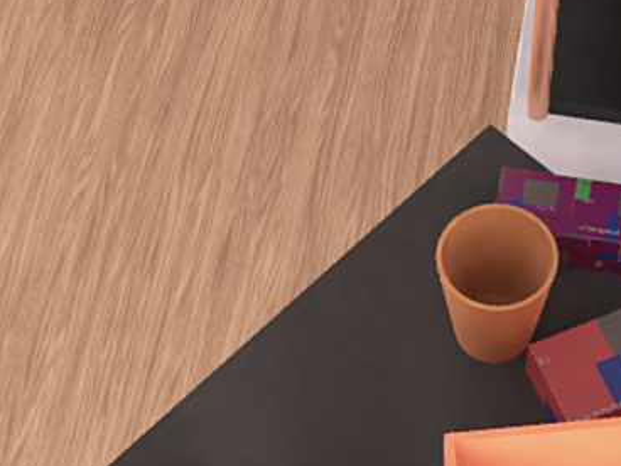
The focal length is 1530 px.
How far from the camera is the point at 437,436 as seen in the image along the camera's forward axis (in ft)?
3.140

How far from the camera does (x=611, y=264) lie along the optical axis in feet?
3.252

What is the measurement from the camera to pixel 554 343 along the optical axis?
3.085ft

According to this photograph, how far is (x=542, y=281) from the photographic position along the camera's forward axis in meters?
0.937

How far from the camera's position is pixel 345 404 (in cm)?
97.3

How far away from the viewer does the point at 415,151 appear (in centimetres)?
185.7

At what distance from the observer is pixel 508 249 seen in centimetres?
95.5

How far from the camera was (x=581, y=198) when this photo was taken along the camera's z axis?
983 millimetres
